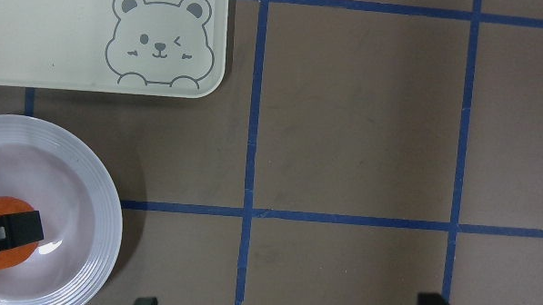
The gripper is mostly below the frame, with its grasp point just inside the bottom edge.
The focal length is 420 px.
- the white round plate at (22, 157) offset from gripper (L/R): left 254 mm
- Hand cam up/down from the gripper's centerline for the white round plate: up
